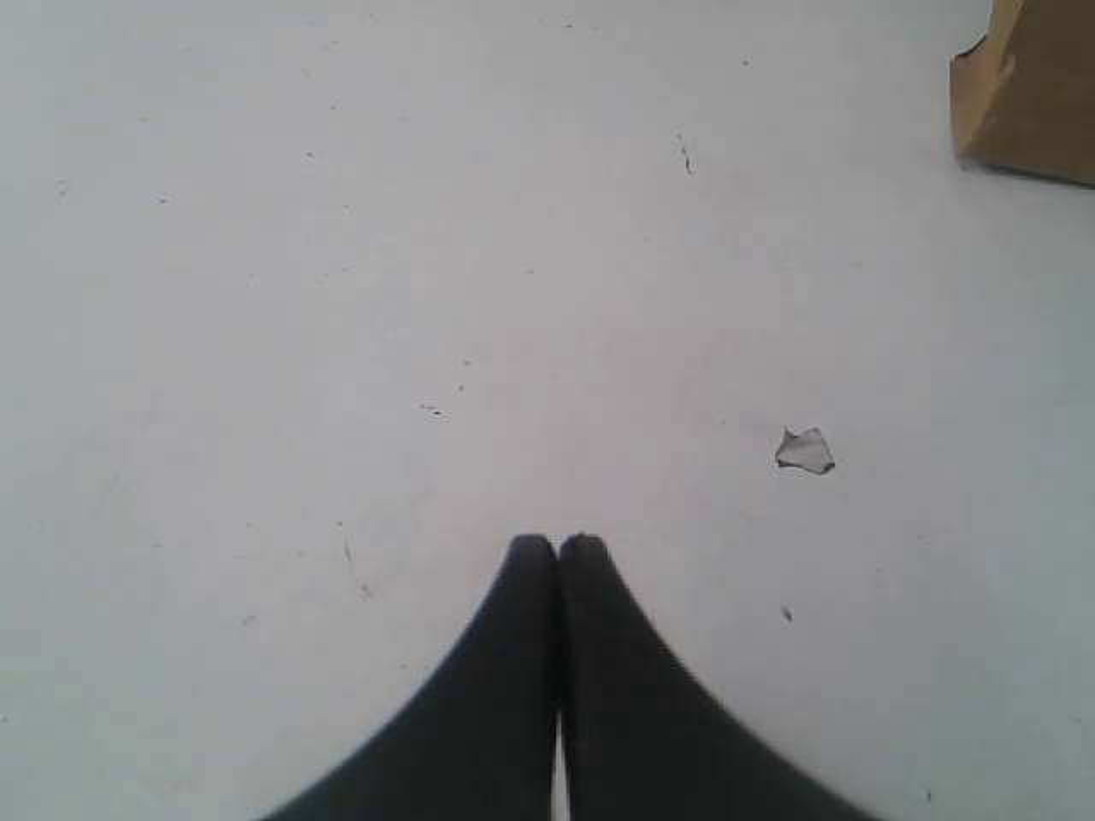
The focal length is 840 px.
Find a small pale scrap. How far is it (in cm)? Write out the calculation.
Pixel: (804, 452)
Edges: (777, 452), (830, 452)
Size in the image = 830 − 777 = 53 px
Actual size ≈ 2.0 cm
Depth = focal length × actual size / size in the image = 840 × 2.0 / 53 = 31.7 cm
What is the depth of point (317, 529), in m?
0.285
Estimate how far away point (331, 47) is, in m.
0.586
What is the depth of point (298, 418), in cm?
32.3
